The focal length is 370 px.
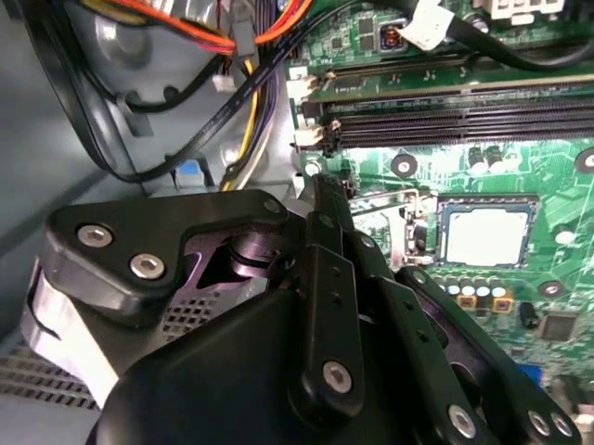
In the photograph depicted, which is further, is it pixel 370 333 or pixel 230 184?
pixel 230 184

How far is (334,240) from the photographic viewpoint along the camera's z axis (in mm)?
115

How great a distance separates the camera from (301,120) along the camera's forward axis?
170mm

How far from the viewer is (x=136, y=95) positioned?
0.639 feet

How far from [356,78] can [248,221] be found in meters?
0.072

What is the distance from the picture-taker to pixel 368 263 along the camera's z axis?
0.373 ft

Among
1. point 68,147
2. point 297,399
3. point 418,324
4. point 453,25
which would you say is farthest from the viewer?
point 68,147

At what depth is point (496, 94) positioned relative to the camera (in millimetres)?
144

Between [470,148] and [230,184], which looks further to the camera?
[230,184]

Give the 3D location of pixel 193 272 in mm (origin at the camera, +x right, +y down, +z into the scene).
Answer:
(-27, 14, 97)

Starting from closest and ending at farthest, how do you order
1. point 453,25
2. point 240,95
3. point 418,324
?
point 418,324, point 453,25, point 240,95

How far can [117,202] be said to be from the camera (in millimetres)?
82

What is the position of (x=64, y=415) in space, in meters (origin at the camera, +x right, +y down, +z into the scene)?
(-0.069, 0.058, 0.108)

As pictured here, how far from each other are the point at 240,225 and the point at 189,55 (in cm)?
11.5

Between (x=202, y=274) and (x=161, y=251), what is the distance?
0.030 metres

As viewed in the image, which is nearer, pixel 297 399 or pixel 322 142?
pixel 297 399

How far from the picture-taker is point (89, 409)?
108 mm

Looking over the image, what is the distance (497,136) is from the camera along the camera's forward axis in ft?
0.487

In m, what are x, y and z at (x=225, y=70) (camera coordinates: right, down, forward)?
(-0.033, -0.069, 0.169)

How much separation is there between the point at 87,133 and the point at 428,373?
131 mm

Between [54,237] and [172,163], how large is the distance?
0.346ft

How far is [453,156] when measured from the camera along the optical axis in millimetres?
164

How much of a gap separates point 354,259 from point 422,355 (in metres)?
0.045
